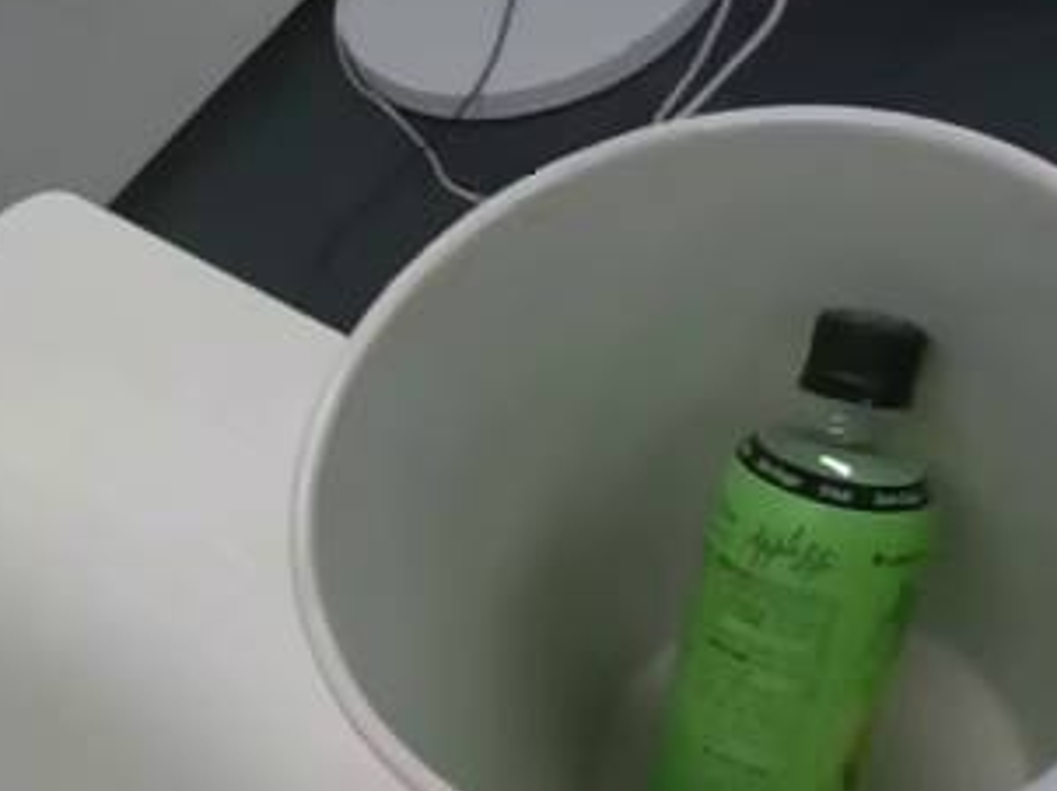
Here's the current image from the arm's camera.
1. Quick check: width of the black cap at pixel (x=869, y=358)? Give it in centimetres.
2.8 cm.
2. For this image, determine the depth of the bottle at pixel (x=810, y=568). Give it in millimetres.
374 mm.
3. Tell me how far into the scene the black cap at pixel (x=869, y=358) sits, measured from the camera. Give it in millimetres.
371 mm.
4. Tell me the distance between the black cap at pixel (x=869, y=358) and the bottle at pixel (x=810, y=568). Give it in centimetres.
5.9 cm.
